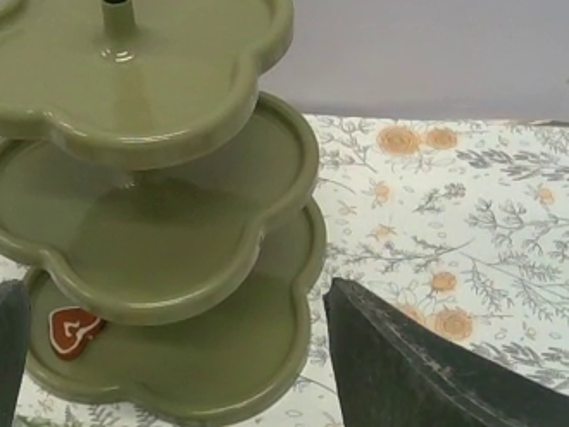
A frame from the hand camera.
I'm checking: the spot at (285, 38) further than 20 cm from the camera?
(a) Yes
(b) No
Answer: a
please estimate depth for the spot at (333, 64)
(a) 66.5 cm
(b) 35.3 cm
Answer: a
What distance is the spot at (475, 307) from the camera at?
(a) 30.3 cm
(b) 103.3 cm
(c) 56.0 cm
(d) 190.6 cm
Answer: c
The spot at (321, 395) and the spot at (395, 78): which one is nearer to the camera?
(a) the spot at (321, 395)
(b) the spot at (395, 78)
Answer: a
